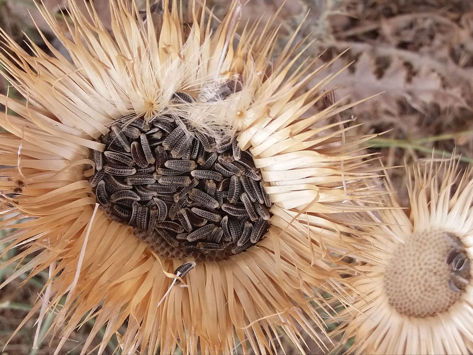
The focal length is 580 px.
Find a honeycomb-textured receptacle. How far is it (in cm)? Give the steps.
Position in the image: (421, 275)
Edges: (413, 315), (429, 230)
Size in the image = sqrt((429 - 413)^2 + (315 - 230)^2) = 86 px
Real size ≈ 1.6 cm
Depth = focal length * real size / size in the image = 580 * 1.6 / 86 = 10.8 cm
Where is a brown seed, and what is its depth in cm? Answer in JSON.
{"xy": [162, 188], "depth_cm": 9.5}
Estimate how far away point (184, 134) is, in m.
0.094
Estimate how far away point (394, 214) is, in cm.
10.4
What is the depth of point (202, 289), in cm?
9.2
